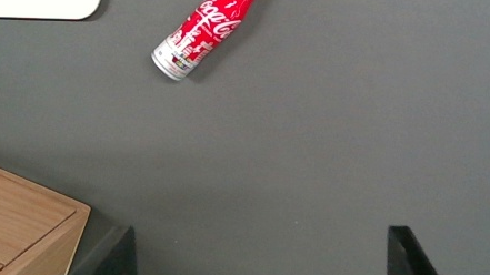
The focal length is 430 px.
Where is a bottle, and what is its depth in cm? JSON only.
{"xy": [220, 12], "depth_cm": 53.4}
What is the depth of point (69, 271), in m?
0.640
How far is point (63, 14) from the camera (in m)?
0.585
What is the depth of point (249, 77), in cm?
59.5
